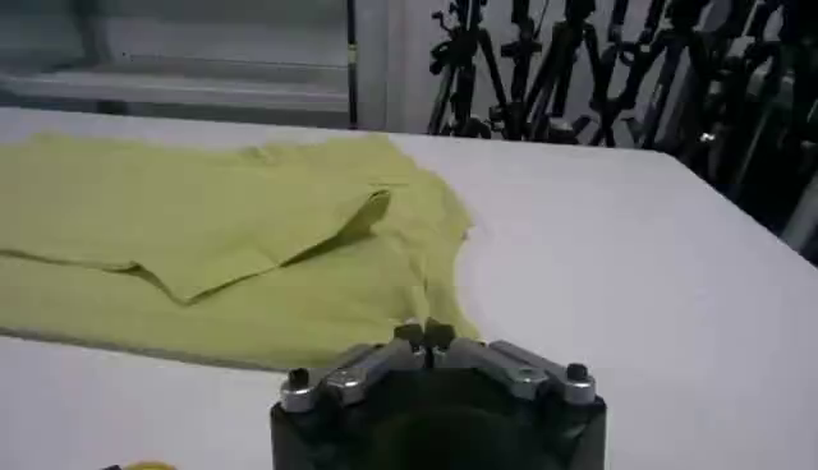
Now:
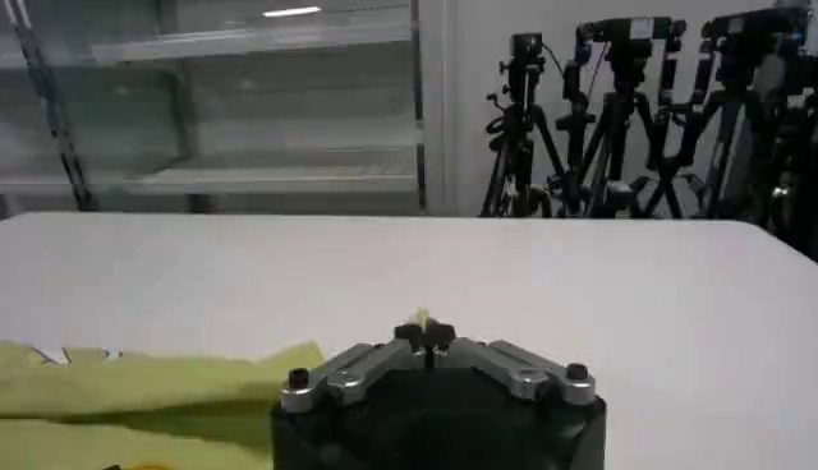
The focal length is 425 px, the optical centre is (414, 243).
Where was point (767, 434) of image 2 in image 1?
[632, 345]
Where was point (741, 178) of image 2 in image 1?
[676, 123]
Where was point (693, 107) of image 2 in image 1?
[641, 47]
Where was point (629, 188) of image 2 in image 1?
[570, 126]
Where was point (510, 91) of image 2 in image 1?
[457, 10]
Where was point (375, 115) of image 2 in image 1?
[312, 28]
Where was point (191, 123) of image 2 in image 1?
[96, 21]
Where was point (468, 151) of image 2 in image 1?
[412, 78]
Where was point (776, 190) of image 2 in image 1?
[704, 136]
